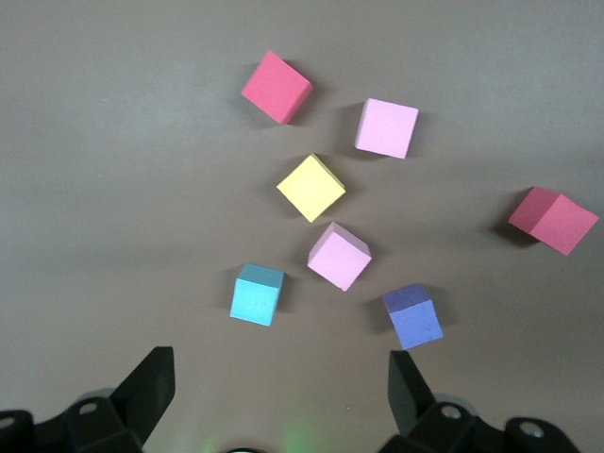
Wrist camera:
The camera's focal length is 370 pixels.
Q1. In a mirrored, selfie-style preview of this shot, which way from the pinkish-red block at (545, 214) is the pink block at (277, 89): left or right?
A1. right

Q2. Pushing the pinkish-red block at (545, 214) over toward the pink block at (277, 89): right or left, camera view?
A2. left

